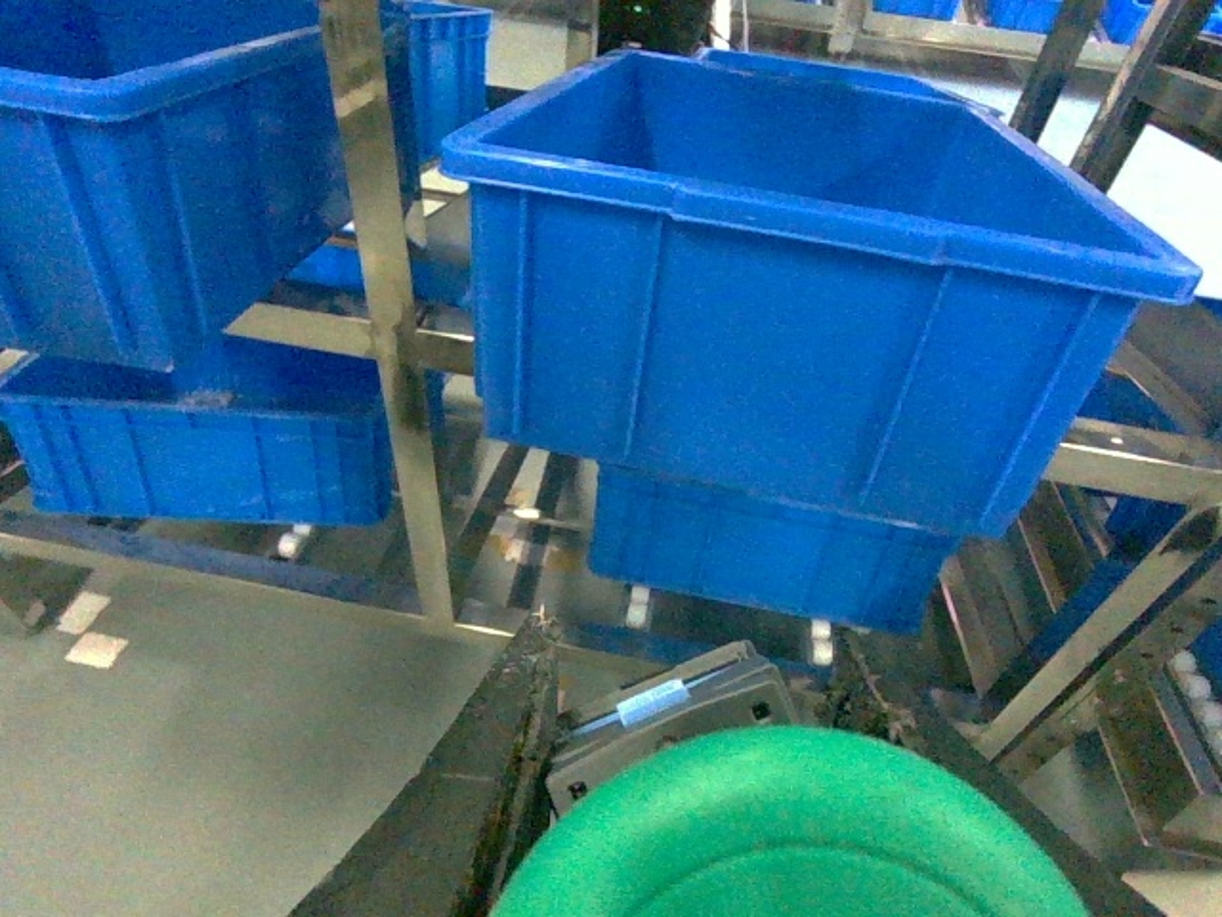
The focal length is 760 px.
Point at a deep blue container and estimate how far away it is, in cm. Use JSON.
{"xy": [260, 434], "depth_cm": 86.9}
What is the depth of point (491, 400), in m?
0.436
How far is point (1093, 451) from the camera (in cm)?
55.2
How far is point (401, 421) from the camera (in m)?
0.644
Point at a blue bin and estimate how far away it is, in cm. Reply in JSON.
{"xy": [829, 295], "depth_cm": 35.7}
